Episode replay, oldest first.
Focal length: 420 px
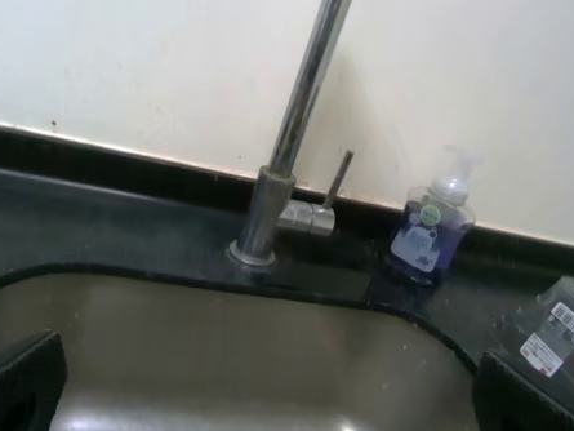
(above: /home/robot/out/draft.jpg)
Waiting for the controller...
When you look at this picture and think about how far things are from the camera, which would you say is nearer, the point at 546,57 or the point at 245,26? the point at 245,26
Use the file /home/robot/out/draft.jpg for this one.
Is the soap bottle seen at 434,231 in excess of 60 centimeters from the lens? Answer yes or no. no
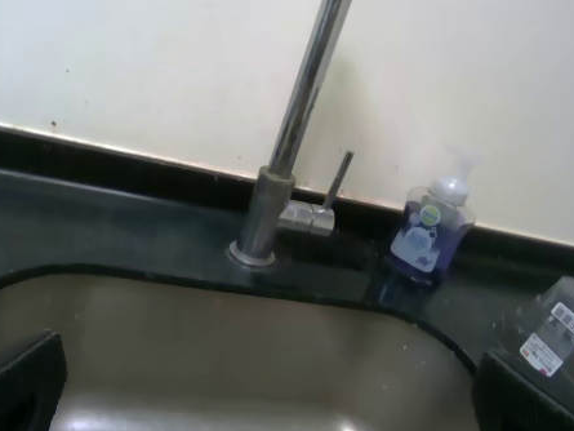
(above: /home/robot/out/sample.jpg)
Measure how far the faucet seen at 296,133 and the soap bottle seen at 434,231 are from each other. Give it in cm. 21 centimeters
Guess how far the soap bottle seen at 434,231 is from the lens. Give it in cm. 48 centimeters
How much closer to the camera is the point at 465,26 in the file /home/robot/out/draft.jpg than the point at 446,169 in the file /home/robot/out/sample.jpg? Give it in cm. 8 centimeters
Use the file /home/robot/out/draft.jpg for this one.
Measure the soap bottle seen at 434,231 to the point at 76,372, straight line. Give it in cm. 38 centimeters
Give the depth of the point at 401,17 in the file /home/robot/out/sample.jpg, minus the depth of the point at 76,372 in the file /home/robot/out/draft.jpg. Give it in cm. 14 centimeters
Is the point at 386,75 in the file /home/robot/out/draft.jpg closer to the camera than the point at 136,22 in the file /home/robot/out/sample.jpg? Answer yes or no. no
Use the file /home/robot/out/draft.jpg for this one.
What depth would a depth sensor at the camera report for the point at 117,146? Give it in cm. 46 centimeters
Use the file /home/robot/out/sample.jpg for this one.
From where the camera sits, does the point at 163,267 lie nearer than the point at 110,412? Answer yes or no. no
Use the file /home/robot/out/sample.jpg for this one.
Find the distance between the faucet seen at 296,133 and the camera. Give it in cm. 38 centimeters
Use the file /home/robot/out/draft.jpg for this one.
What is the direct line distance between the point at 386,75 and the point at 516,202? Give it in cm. 27 centimeters
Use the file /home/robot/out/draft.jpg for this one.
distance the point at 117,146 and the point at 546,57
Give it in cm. 50 centimeters
